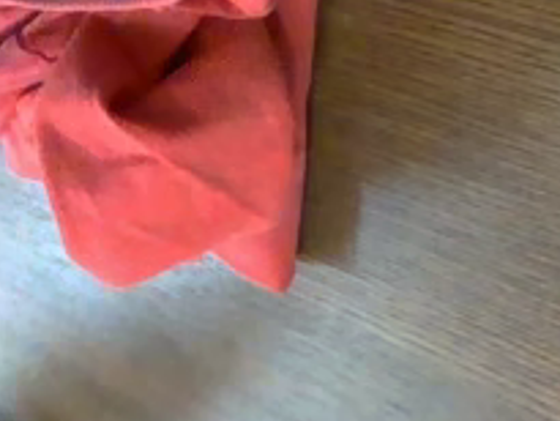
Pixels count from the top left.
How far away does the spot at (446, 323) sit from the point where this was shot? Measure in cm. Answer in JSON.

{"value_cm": 25.8}

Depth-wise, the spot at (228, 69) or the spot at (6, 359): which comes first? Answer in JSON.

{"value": "spot at (228, 69)"}

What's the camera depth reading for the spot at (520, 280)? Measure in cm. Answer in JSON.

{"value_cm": 23.7}

